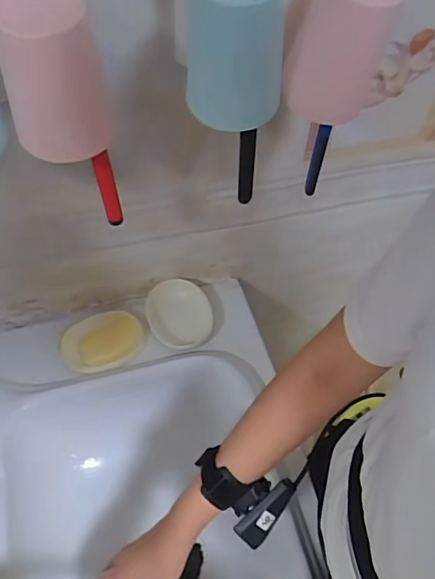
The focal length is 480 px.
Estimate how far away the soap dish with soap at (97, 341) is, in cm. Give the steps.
Endpoints: (61, 355), (143, 328)
Actual size ≈ 12.9 cm
Size in the image = √((143 - 61)² + (355 - 328)²) = 86 px
Distance from the camera = focal length × actual size / size in the image = 480 × 12.9 / 86 = 72.0 cm
